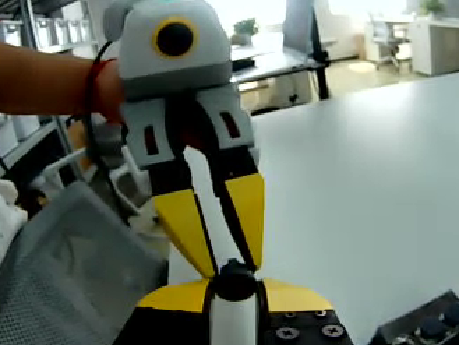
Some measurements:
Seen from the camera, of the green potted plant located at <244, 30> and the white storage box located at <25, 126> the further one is the green potted plant.
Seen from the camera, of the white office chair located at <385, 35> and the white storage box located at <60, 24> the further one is the white office chair.
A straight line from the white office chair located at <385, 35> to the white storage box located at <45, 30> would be 433.5 cm long.
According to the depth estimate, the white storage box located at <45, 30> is 179.6 cm from the camera.
